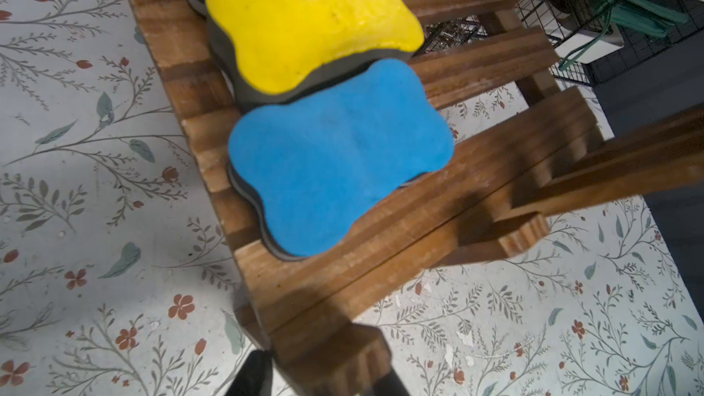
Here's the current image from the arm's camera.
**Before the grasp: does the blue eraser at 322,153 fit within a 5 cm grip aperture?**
yes

